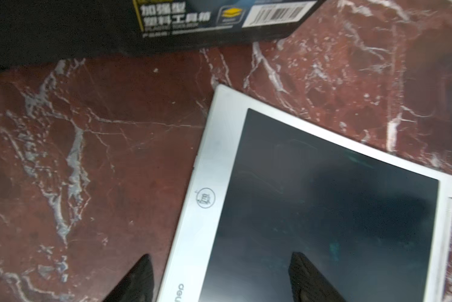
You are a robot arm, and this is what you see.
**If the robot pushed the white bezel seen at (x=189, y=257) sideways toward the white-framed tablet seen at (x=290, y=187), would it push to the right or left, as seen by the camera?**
right

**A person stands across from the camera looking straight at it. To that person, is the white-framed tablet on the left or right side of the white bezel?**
left

